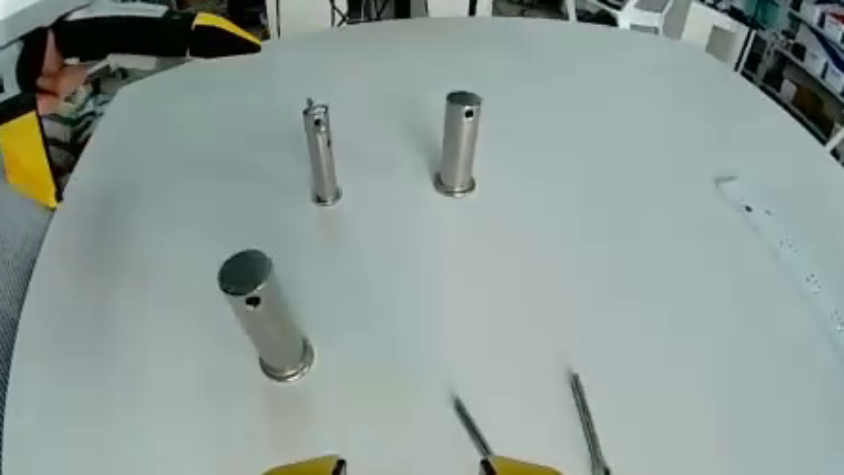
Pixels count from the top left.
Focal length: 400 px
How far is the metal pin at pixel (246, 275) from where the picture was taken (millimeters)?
124 millimeters.
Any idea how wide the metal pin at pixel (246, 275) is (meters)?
0.018 meters.
